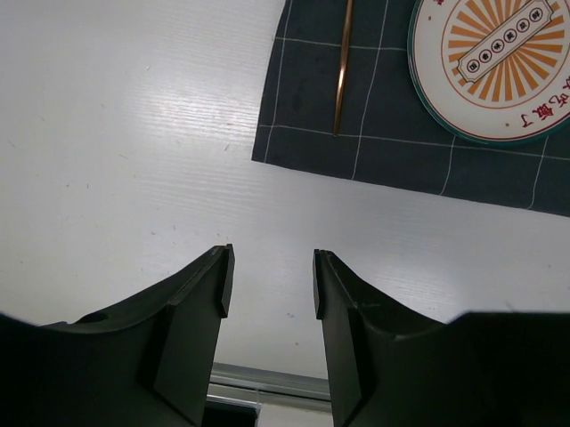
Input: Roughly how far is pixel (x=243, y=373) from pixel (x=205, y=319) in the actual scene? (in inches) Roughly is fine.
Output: 15 inches
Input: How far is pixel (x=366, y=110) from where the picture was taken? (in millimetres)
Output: 362 millimetres
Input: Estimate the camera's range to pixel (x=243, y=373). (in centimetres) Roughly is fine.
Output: 45 centimetres
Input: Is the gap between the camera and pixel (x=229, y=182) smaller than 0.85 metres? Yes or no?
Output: yes
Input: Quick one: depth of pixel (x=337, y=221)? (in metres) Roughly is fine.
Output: 0.40 metres
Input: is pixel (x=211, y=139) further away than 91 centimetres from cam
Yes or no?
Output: no
